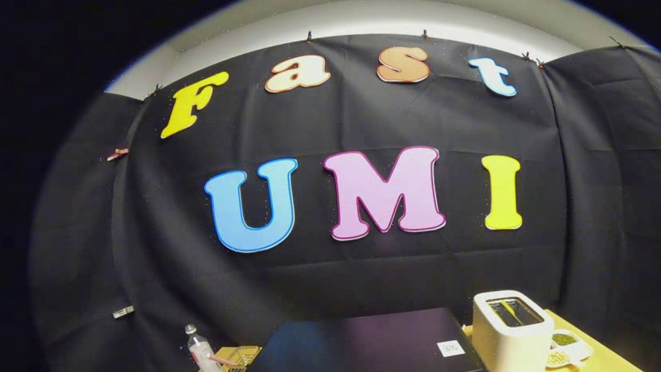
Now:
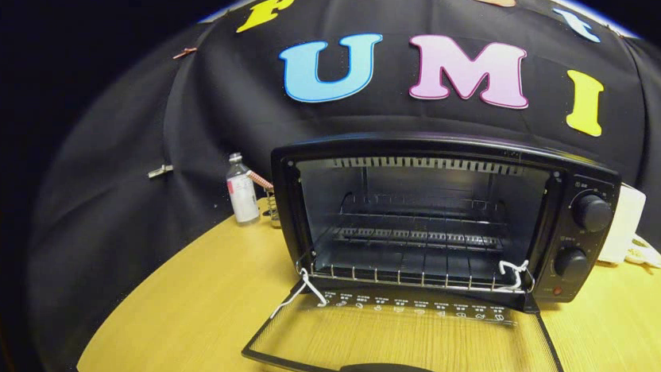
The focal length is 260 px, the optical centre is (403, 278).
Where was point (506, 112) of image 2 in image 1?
[425, 236]
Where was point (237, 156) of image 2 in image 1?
[191, 329]
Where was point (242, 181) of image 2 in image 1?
[203, 353]
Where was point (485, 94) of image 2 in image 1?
[402, 222]
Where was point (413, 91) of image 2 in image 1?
[335, 233]
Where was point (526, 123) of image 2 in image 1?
[445, 242]
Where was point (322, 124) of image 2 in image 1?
[259, 275]
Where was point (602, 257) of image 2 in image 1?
out of view
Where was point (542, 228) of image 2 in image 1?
out of view
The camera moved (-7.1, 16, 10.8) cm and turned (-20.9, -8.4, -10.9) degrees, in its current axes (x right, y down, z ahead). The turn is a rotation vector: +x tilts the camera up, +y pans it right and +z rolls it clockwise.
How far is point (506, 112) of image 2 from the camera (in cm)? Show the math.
Same point in image 1: (425, 236)
Lens distortion: too large to triangulate
Depth: about 56.2 cm
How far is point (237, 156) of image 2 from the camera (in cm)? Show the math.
Same point in image 1: (191, 329)
Lens distortion: too large to triangulate
Depth: about 40.1 cm
